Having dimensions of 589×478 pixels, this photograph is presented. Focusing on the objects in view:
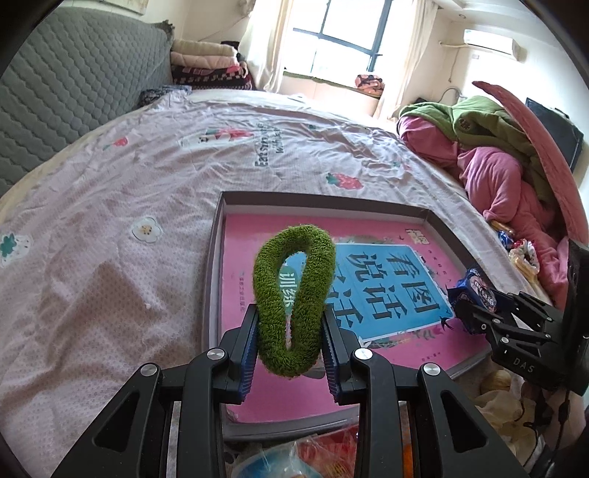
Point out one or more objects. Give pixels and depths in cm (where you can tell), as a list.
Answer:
- packet (475, 291): 15.8 cm
- shallow grey box (217, 235): 19.5 cm
- pink printed bedsheet (147, 177): 25.9 cm
- fuzzy green hair scrunchie (295, 294)

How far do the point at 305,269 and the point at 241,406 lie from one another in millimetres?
89

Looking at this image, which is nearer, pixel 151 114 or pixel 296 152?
pixel 296 152

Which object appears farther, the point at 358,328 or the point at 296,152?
the point at 296,152

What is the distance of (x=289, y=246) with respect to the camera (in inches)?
5.37

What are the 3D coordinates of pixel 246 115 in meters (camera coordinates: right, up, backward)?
(-0.131, 0.406, -0.577)

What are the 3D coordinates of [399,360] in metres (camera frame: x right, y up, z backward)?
(0.085, -0.085, -0.150)

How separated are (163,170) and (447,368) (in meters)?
0.417

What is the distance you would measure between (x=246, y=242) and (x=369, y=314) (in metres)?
0.134

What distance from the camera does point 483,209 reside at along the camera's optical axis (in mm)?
502

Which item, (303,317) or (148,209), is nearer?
(303,317)

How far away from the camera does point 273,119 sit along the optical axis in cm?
56.9

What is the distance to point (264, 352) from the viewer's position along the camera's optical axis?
98mm

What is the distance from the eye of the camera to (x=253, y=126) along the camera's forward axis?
49.9 cm

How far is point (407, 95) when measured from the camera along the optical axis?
2.150m

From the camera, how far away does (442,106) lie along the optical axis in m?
0.698

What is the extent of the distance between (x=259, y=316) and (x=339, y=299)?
0.099 metres

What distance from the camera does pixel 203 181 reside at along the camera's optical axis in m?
0.281
